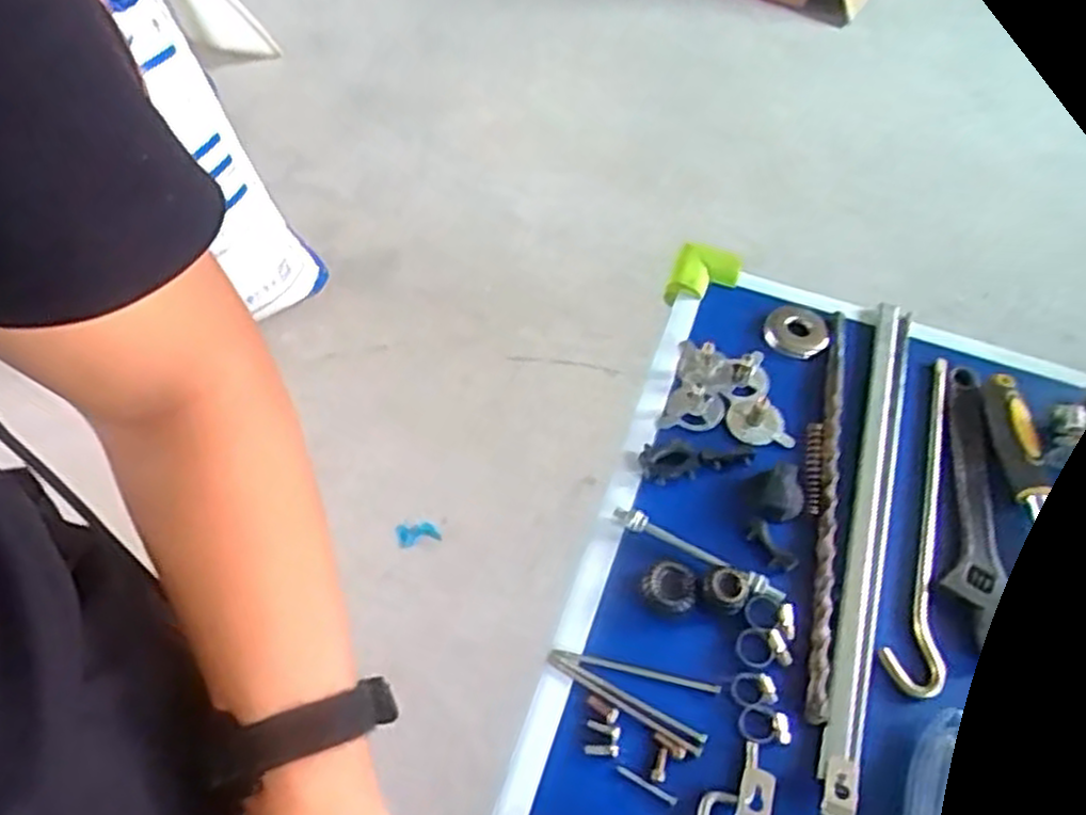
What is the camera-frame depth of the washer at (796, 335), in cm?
67.4
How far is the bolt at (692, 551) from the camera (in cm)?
54.9
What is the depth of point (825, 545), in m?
0.58
